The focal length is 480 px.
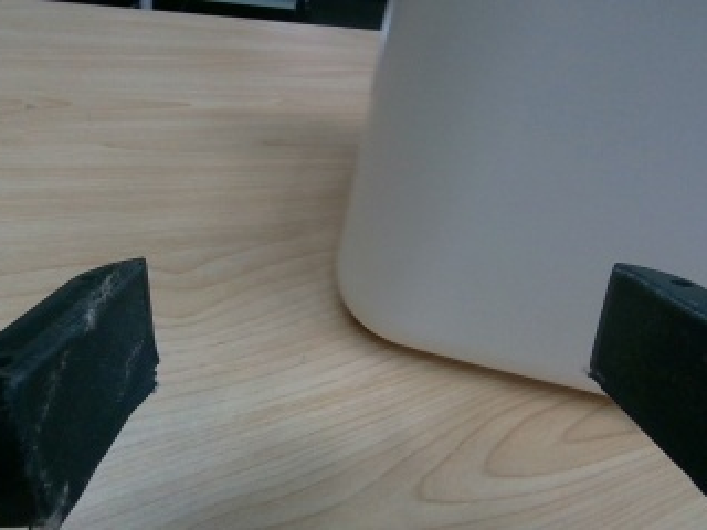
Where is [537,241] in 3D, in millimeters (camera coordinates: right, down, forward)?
(61, -8, 161)

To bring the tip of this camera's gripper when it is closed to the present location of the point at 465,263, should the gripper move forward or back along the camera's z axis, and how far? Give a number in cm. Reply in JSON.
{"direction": "forward", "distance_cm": 5.4}

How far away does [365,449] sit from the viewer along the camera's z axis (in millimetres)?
164

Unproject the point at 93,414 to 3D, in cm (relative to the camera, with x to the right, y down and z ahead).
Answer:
(-4.0, 2.3, 7.2)

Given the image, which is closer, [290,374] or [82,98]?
[290,374]

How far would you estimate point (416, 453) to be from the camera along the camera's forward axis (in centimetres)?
16.7

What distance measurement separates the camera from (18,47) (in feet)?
1.07

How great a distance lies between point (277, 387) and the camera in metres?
0.17

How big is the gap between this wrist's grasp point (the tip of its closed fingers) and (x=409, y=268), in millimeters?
62

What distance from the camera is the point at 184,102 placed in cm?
31.7

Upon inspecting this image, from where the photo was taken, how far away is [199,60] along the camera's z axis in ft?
1.23

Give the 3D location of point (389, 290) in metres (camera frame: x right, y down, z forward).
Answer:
(0.013, 0.009, 0.180)

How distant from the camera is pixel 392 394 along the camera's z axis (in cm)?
18.3

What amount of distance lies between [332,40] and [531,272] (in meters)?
0.41

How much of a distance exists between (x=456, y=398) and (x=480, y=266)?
56 millimetres

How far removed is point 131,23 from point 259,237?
0.30m

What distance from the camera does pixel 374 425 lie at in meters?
0.17

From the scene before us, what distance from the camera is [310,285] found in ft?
0.71

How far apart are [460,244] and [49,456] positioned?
0.436 ft

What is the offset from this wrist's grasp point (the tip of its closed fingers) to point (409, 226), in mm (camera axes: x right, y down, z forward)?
(15, -21, 53)

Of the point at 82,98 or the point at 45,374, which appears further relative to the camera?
the point at 82,98

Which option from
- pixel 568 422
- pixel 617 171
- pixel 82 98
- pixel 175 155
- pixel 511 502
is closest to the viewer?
pixel 617 171

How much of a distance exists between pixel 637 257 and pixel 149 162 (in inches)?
9.11

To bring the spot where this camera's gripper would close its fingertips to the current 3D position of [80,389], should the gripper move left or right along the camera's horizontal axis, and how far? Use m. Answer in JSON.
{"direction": "left", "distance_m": 0.044}

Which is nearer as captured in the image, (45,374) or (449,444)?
(45,374)

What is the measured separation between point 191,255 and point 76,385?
15.1cm

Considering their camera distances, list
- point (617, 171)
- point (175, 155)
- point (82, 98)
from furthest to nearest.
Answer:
point (82, 98), point (175, 155), point (617, 171)
